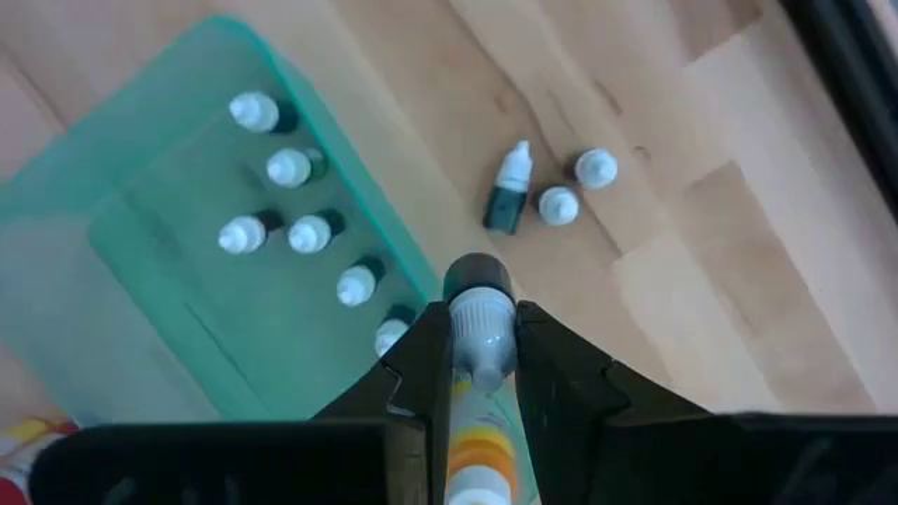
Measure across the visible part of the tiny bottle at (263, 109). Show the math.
True span ~ 1.8 cm
Edge pixels: (263, 94), (263, 132)
Span in the image = 132 - 94 = 38 px
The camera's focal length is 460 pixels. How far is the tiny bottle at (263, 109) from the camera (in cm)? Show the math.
Depth = focal length * true span / span in the image = 460 * 1.8 / 38 = 21.8 cm
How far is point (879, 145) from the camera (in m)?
0.223
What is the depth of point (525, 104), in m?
0.240
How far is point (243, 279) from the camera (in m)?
0.271
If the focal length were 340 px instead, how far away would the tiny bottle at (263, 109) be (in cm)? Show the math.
Depth = focal length * true span / span in the image = 340 * 1.8 / 38 = 16.1 cm
